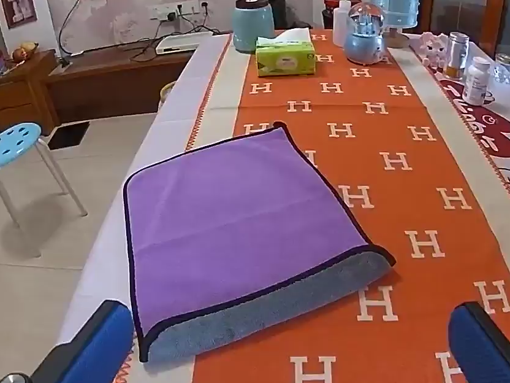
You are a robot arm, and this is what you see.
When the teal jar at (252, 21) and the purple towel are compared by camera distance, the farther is the teal jar.
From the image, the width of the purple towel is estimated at 291 millimetres.
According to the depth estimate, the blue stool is 1257 millimetres from the camera.
